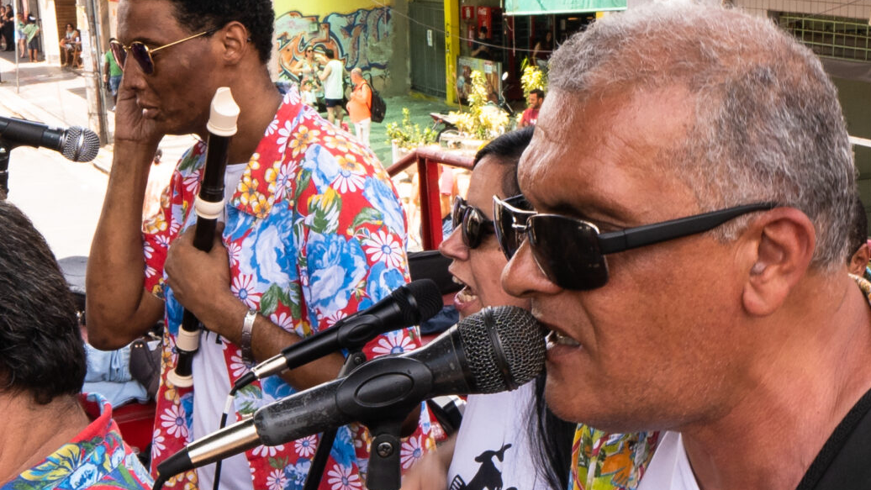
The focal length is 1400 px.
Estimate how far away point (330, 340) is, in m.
1.91
